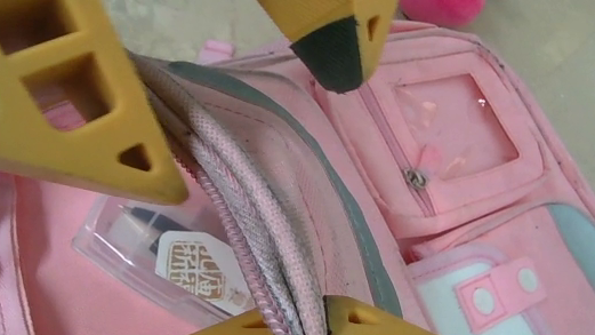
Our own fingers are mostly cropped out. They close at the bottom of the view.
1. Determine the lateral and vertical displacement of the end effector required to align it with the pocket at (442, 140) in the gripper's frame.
right: 81 millimeters, down: 45 millimeters
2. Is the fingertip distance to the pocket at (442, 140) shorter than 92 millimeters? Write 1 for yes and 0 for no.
0
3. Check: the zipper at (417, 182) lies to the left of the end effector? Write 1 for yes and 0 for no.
0
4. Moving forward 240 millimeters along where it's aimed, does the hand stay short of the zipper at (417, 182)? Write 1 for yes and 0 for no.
0
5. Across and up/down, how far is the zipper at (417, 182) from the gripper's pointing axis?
right: 58 millimeters, down: 53 millimeters
